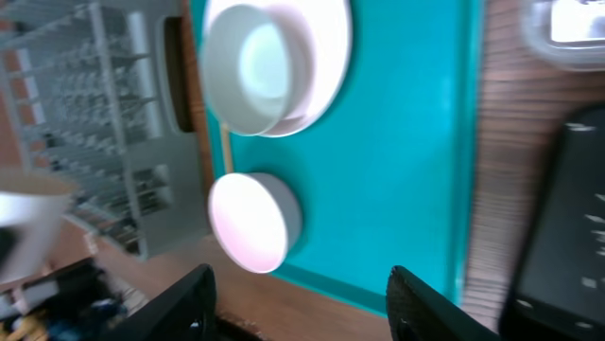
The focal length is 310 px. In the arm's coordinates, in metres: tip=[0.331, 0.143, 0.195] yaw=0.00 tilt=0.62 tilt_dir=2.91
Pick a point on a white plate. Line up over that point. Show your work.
White plate: at (318, 19)
Going straight down, the gripper lands at: (440, 153)
Error right in the image ≈ -0.115 m
Error up in the image ≈ 0.111 m
Image right, in the arm's axes = (cos(yaw), sin(yaw)) = (cos(0.00), sin(0.00)) = (1.000, 0.000)
Image up, in the arm's axes = (-sin(yaw), cos(yaw)) = (0.000, 1.000)
Move = error right × image right + error up × image up = -0.115 × (1.000, 0.000) + 0.111 × (0.000, 1.000) = (-0.115, 0.111) m
Goal = tip + move = (0.331, 0.143) + (-0.115, 0.111) = (0.216, 0.254) m
Length of the move = √((-0.115)² + 0.111²) = 0.160 m
Lined up to begin with (within 0.02 m)? 0.160 ≥ 0.02, so no
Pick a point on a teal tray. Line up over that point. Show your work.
Teal tray: at (374, 169)
Going straight down, the gripper lands at: (440, 153)
Error right in the image ≈ -0.056 m
Error up in the image ≈ -0.023 m
Image right, in the arm's axes = (cos(yaw), sin(yaw)) = (cos(0.00), sin(0.00)) = (1.000, 0.000)
Image up, in the arm's axes = (-sin(yaw), cos(yaw)) = (0.000, 1.000)
Move = error right × image right + error up × image up = -0.056 × (1.000, 0.000) + (-0.023) × (0.000, 1.000) = (-0.056, -0.023) m
Goal = tip + move = (0.331, 0.143) + (-0.056, -0.023) = (0.275, 0.120) m
Length of the move = √((-0.056)² + (-0.023)²) = 0.061 m
Lined up to begin with (within 0.02 m)? 0.061 ≥ 0.02, so no
